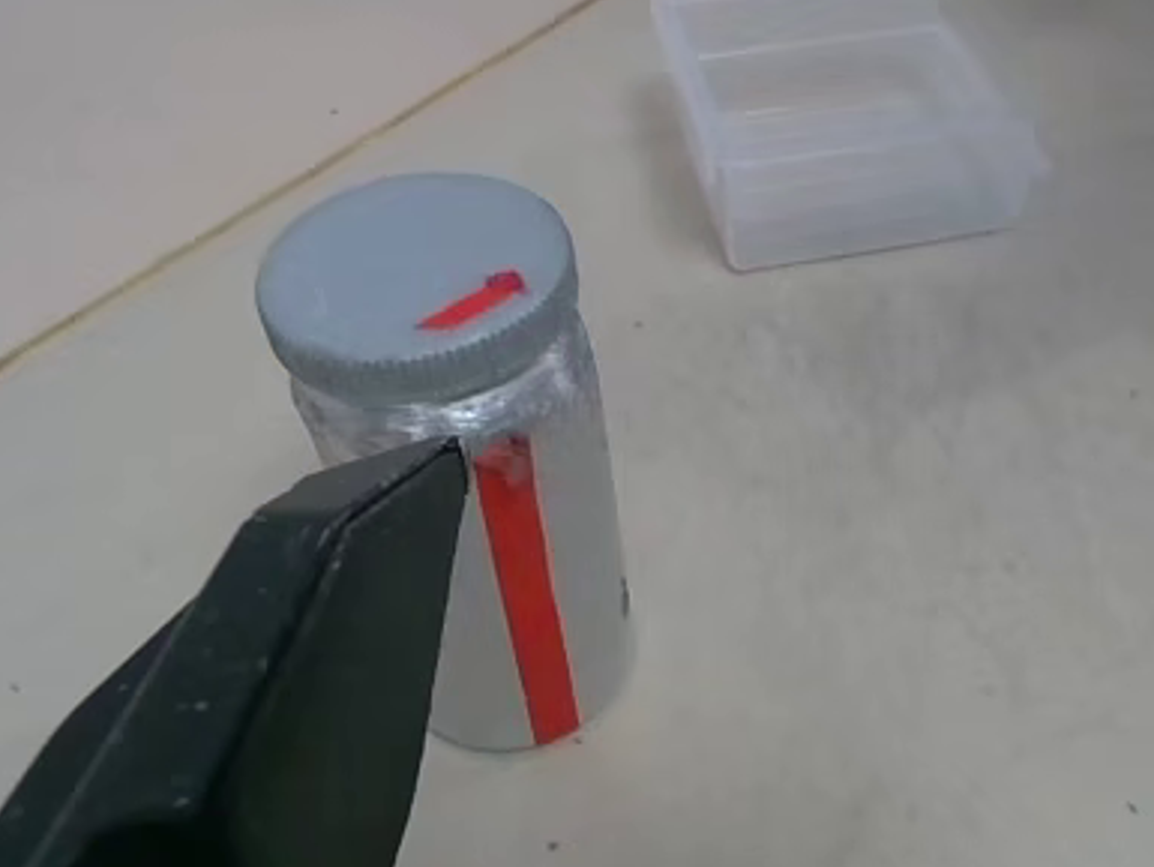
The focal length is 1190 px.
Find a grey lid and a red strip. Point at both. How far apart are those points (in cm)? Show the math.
Grey lid: pixel (397, 256), depth ≈ 17.8 cm
Red strip: pixel (502, 469), depth ≈ 18.8 cm
Difference in the image plane ≈ 3.5 cm
Depth difference = 18.8 − 17.8 = 1.0 cm
Distance = √(difference in the image plane² + depth difference²) = √(3.5² + 1.0²) = 3.6 cm
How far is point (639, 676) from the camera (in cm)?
24.4
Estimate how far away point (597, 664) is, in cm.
23.0
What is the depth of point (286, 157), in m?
0.373
